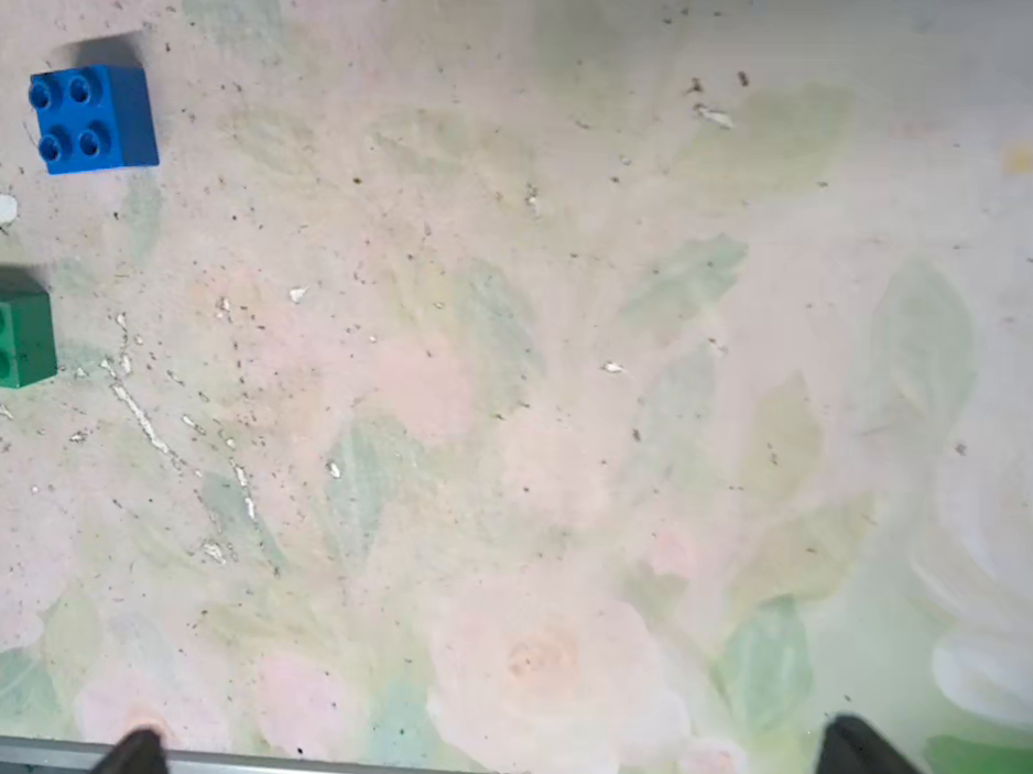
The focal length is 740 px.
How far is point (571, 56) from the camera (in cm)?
22.9
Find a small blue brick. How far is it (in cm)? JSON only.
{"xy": [88, 101], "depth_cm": 25.3}
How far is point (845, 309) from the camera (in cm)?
22.4
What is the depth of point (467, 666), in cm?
28.4
